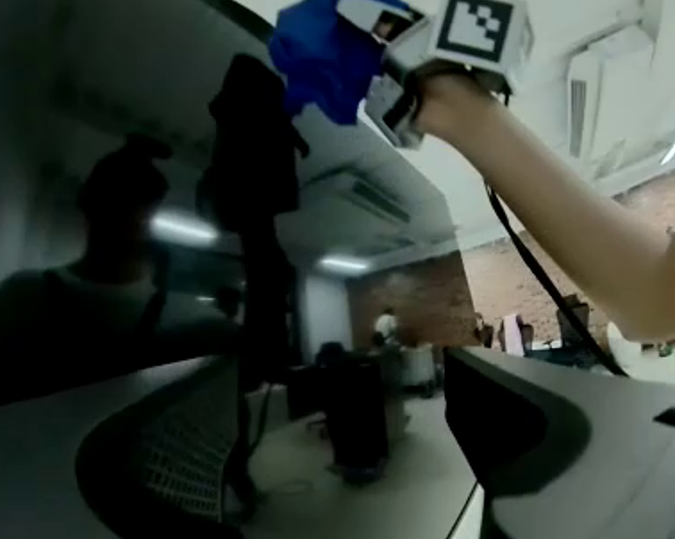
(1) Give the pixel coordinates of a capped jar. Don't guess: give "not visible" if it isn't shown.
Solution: not visible
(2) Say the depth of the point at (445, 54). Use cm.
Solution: Roughly 14.7 cm.
